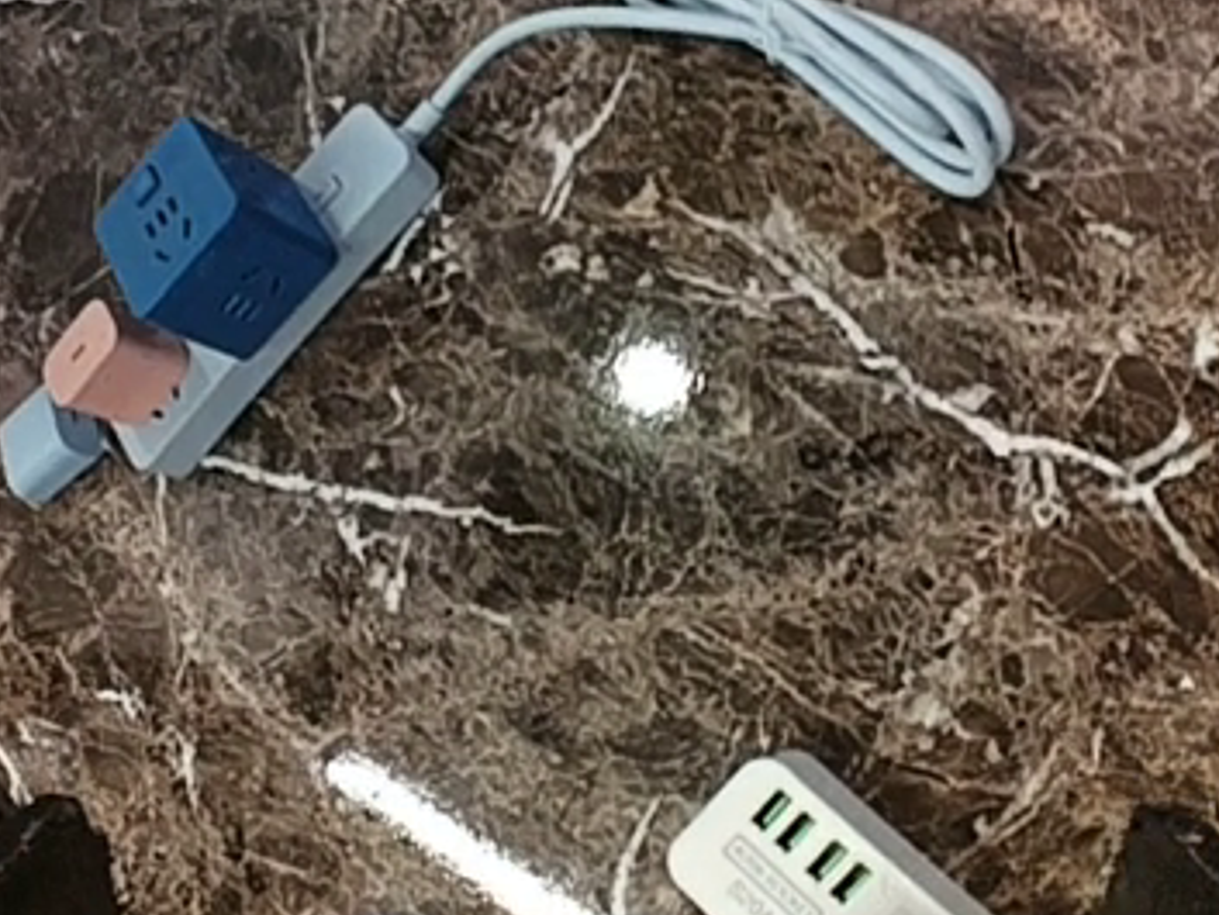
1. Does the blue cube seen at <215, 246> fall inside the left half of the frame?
Yes.
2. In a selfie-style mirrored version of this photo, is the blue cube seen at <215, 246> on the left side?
No.
